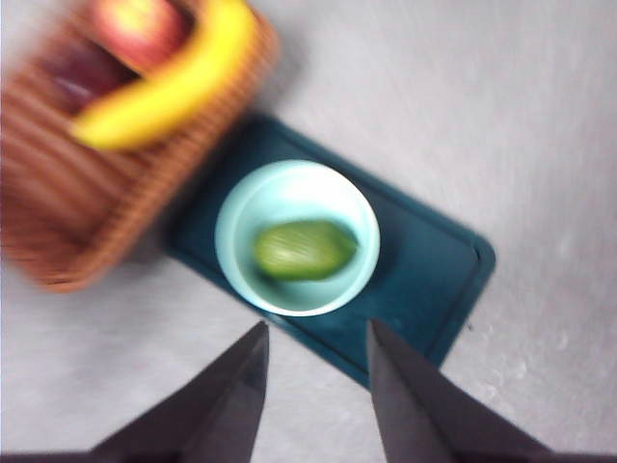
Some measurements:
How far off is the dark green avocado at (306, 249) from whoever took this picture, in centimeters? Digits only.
33.8
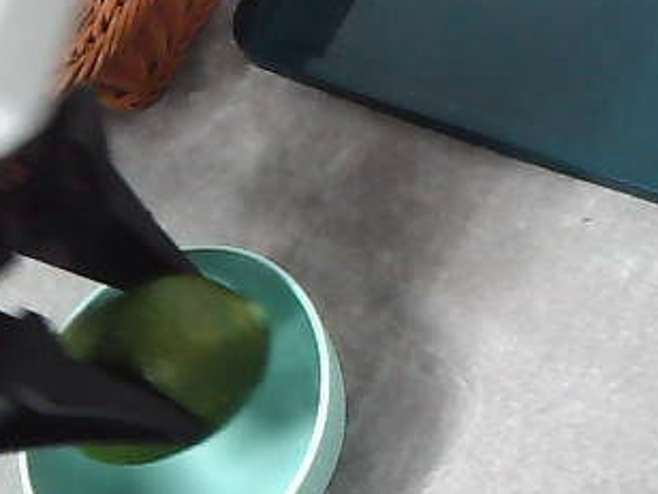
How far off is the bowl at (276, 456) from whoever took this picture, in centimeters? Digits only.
35.5
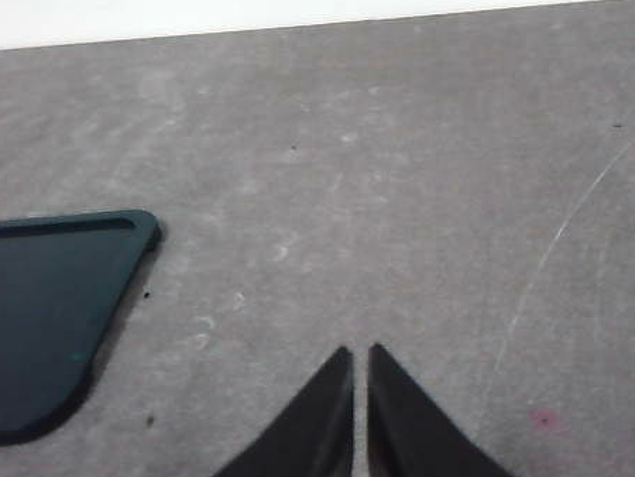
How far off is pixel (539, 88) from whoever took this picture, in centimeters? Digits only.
48.9
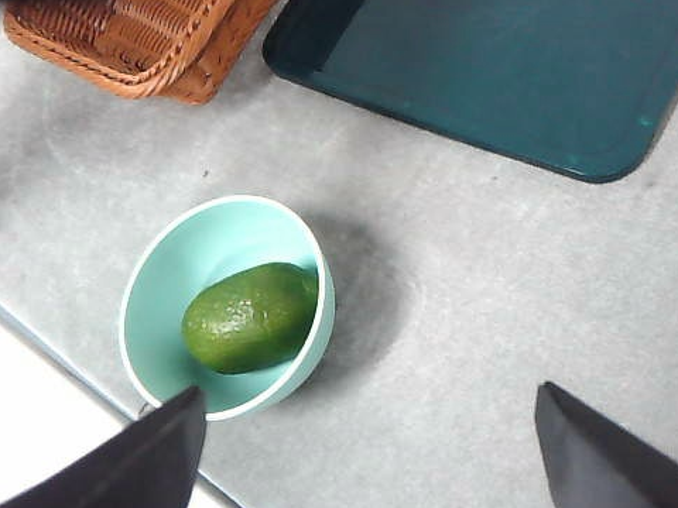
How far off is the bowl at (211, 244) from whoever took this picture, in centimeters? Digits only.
37.8
